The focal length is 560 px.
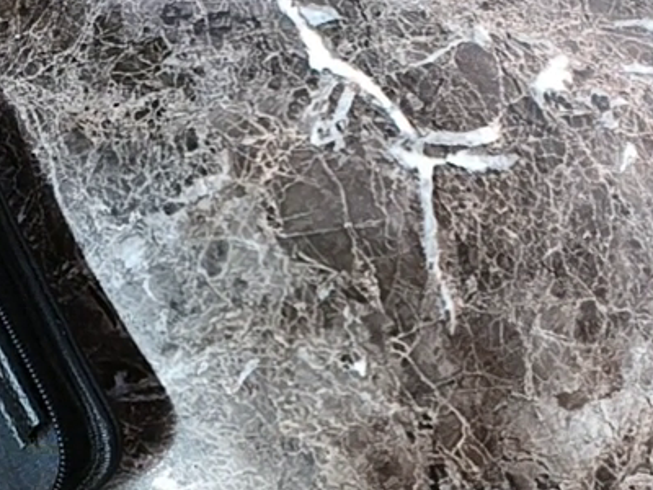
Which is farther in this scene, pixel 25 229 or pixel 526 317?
pixel 25 229

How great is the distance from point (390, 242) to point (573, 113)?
6.6 cm

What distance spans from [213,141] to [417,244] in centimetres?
6.9

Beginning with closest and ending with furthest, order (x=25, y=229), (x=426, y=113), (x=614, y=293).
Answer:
(x=614, y=293)
(x=426, y=113)
(x=25, y=229)

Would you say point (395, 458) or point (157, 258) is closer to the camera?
point (395, 458)

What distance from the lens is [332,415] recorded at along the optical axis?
0.471ft

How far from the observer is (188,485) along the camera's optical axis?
0.479 ft

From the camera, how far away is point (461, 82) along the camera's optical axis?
0.513ft

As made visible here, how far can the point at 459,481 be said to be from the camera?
133 mm

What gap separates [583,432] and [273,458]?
8.4cm

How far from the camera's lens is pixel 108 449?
0.134 m

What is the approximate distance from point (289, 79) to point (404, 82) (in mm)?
35

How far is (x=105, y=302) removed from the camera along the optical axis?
0.537ft

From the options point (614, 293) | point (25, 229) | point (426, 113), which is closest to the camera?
point (614, 293)

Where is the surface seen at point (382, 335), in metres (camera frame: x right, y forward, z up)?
(0.015, 0.146, -0.024)

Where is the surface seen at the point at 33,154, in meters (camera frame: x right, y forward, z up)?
(-0.105, 0.183, 0.035)

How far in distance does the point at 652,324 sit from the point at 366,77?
106 millimetres

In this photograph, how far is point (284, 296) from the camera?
153 millimetres

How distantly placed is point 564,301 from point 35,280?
0.491ft

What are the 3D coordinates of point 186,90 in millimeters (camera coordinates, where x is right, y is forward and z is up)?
(-44, 174, 51)

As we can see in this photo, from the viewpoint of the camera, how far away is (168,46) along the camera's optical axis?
0.589ft

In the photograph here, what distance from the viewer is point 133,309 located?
161mm

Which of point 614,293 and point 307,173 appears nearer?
point 614,293
